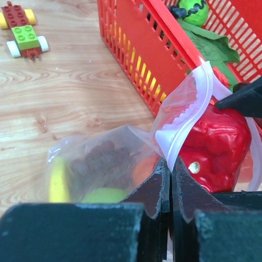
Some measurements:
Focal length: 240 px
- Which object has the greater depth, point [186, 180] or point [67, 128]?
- point [67, 128]
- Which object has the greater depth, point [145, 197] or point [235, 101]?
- point [235, 101]
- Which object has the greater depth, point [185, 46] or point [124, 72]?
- point [124, 72]
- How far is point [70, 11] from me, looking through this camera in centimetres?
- about 53.1 centimeters
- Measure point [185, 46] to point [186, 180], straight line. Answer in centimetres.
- about 19.4 centimeters
